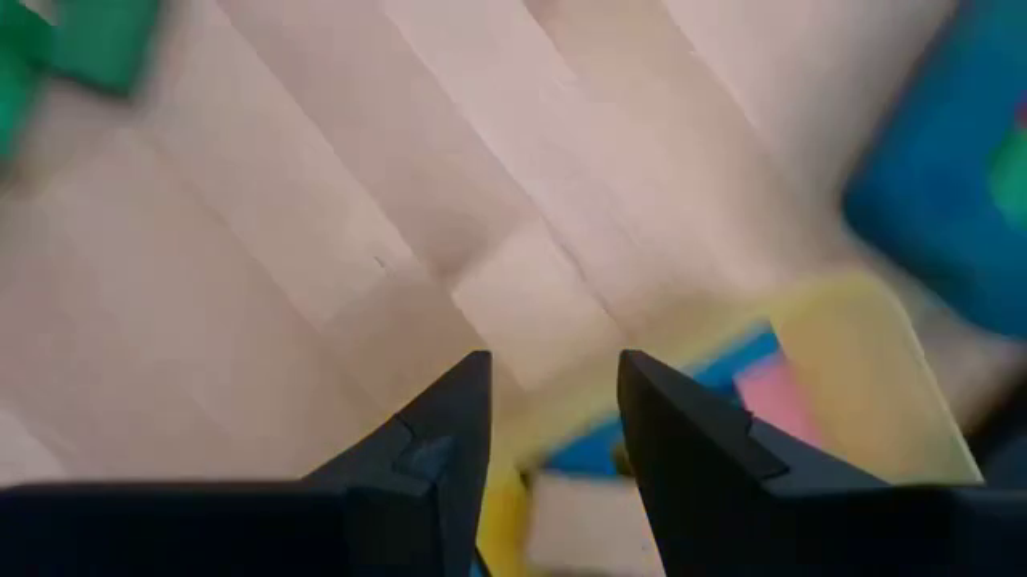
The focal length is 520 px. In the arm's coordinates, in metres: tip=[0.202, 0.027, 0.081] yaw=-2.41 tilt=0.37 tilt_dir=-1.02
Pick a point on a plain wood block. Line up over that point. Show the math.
Plain wood block: pixel (530, 305)
Where the gripper would land: (520, 333)
Gap right in the image ≈ 0.003 m
Gap up in the image ≈ 0.011 m
Image right, in the arm's axes = (cos(yaw), sin(yaw)) = (cos(-2.41), sin(-2.41)) = (-0.744, -0.668)
Image up, in the arm's axes = (-sin(yaw), cos(yaw)) = (0.668, -0.744)
Move = gap right × image right + gap up × image up = 0.003 × (-0.744, -0.668) + 0.011 × (0.668, -0.744) = (0.005, -0.010) m
Target = tip + move = (0.202, 0.027) + (0.005, -0.010) = (0.207, 0.017) m
Distance to move = √(0.005² + (-0.010)²) = 0.011 m
Lined up already (within 0.02 m)? 0.011 < 0.02, so yes
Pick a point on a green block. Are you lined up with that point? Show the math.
Green block: pixel (105, 26)
Where the gripper would land: (520, 333)
Gap right in the image ≈ -0.140 m
Gap up in the image ≈ 0.103 m
Image right, in the arm's axes = (cos(yaw), sin(yaw)) = (cos(-2.41), sin(-2.41)) = (-0.744, -0.668)
Image up, in the arm's axes = (-sin(yaw), cos(yaw)) = (0.668, -0.744)
Move = gap right × image right + gap up × image up = -0.140 × (-0.744, -0.668) + 0.103 × (0.668, -0.744) = (0.173, 0.017) m
Target = tip + move = (0.202, 0.027) + (0.173, 0.017) = (0.375, 0.044) m
Distance to move = √(0.173² + 0.017²) = 0.174 m
Lined up (within 0.02 m)? 0.174 ≥ 0.02, so no
